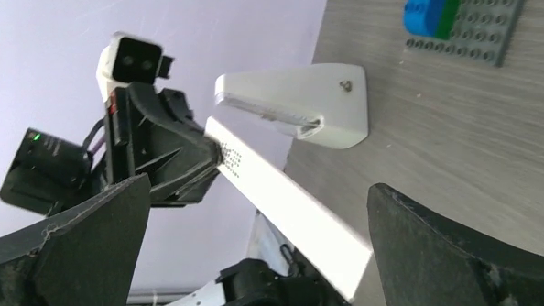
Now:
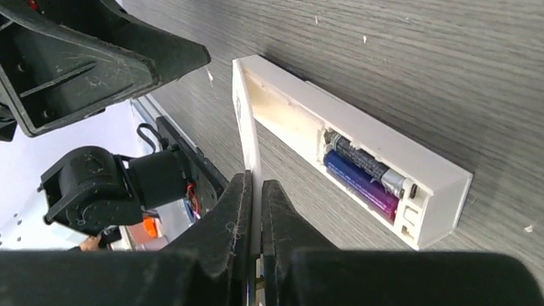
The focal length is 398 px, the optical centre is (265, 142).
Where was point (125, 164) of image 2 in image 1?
[279, 280]
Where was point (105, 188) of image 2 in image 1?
[271, 301]
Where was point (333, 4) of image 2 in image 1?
hidden
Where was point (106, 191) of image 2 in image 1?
[271, 304]
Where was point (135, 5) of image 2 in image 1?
[310, 156]
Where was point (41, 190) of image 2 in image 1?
[218, 282]
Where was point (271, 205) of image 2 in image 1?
on the gripper
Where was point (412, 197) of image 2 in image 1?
out of view
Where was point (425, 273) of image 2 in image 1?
on the gripper
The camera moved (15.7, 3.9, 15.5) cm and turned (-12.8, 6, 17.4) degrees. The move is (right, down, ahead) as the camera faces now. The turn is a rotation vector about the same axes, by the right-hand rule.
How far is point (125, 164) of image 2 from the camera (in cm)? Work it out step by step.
Match in image 1: (279, 280)
Lens distortion: small
Corrected for the turn = (279, 280) rotated by (12.8, -6, -17.4) degrees = (264, 183)
Disparity in x = 264 − 125 = 139 px
Pixels from centre = 264 − 265 = -1 px
Depth = (focal length × move right − pixels from centre × move ahead) / disparity = (398 × 15.7 − (-1) × 15.5) / 139 = (6248.6 − (-15.5)) / 139 = 6264.1 / 139 = 45.1 cm
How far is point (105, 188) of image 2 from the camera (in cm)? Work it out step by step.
Match in image 1: (271, 301)
Lens distortion: small
Corrected for the turn = (271, 301) rotated by (12.8, -6, -17.4) degrees = (262, 204)
Disparity in x = 262 − 105 = 157 px
Pixels from centre = 262 − 265 = -3 px
Depth = (focal length × move right − pixels from centre × move ahead) / disparity = (398 × 15.7 − (-3) × 15.5) / 157 = (6248.6 − (-46.5)) / 157 = 6295.1 / 157 = 40.1 cm
